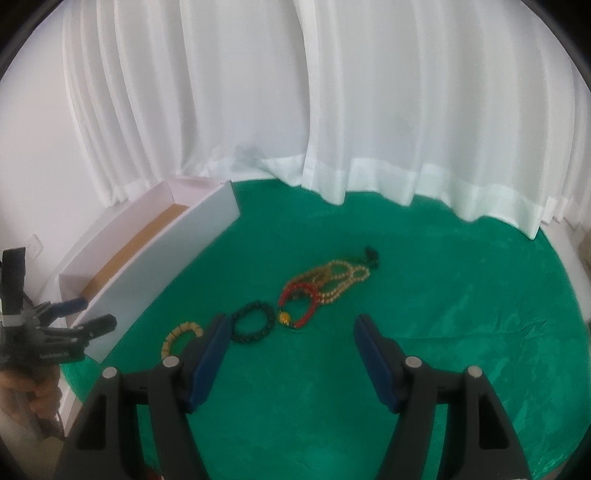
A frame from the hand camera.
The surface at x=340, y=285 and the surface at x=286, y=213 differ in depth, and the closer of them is the surface at x=340, y=285.
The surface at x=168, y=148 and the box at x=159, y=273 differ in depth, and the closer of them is the box at x=159, y=273.
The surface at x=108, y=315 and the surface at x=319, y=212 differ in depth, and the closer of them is the surface at x=108, y=315.
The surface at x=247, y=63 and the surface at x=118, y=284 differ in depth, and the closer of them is the surface at x=118, y=284.
